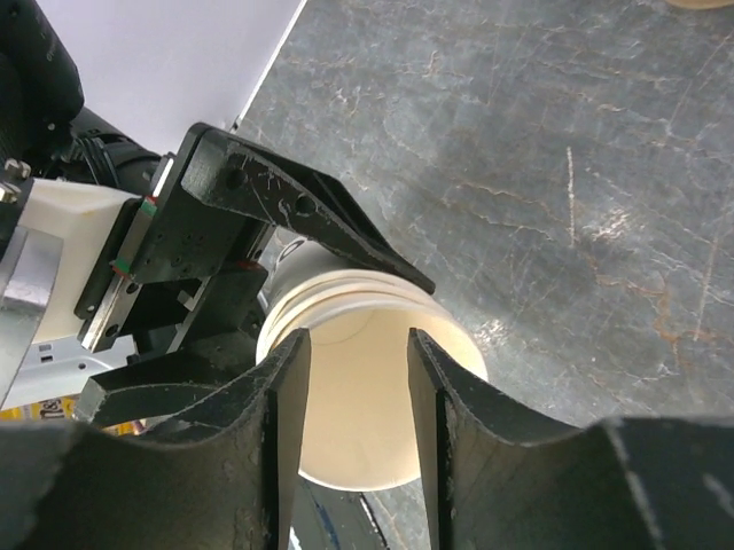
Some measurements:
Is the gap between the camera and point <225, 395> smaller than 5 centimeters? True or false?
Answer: false
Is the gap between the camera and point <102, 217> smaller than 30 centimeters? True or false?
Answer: true
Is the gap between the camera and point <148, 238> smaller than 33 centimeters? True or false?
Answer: true
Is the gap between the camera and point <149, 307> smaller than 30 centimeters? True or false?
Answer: true
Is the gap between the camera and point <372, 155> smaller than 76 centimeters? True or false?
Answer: true
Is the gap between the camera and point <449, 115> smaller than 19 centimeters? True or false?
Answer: false
